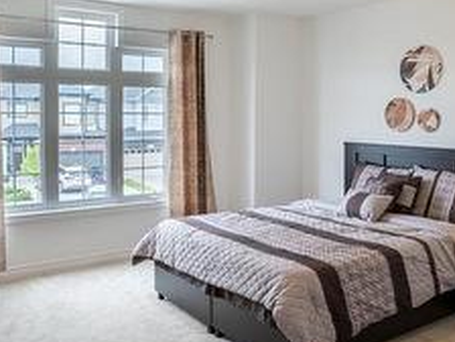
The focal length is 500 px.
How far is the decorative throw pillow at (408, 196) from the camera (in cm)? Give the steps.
Edge pixels: (413, 175), (401, 213)
Physical size ≈ 31.6 cm
Size in the image = √((413 - 401)² + (213 - 175)²) = 40 px
Depth = focal length · physical size / size in the image = 500 · 31.6 / 40 = 395.0 cm
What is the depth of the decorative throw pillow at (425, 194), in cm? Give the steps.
Edge pixels: (427, 168), (413, 214)
Physical size ≈ 37.7 cm
Size in the image = √((427 - 413)² + (214 - 168)²) = 48 px
Depth = focal length · physical size / size in the image = 500 · 37.7 / 48 = 392.7 cm
